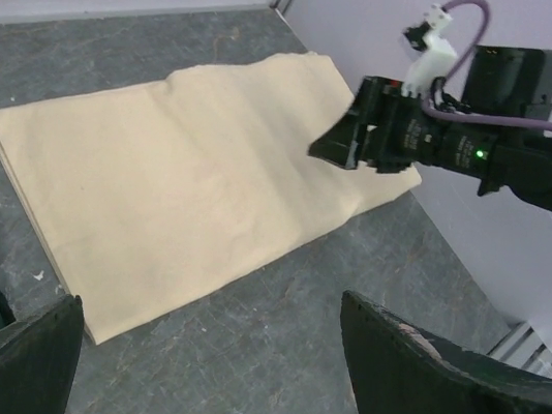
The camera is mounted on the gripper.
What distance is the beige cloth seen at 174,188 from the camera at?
Approximately 56.8 cm.
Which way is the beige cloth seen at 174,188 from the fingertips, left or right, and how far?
About 4.9 cm left, I think.
